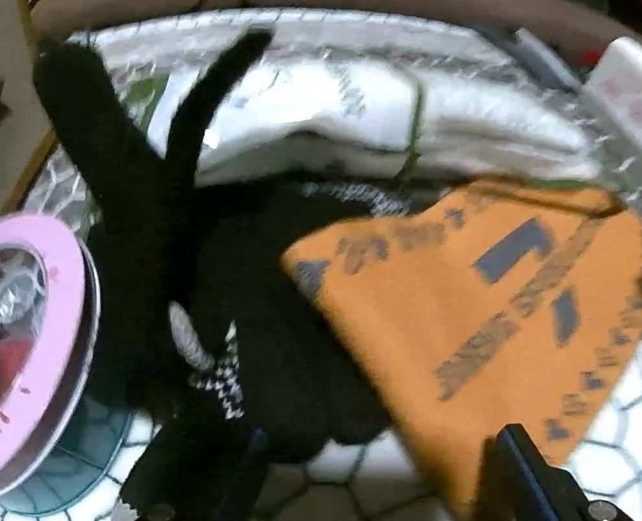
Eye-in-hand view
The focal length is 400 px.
Relative to the camera, the spot at column 640, row 297 sits at a depth of 169 mm.
The z-distance from the camera to the spot at column 546, row 349 is 143 mm.
The distance between the camera and the spot at column 381, row 162 comes out to 178 mm.
In this photo, of the spot at column 54, row 181 and the spot at column 297, row 511, the one closer to the camera is the spot at column 297, row 511.
The distance between the camera and the spot at column 607, row 308 comes out to 161 mm.
Looking through the camera, the spot at column 518, row 257 is about 175 mm away.
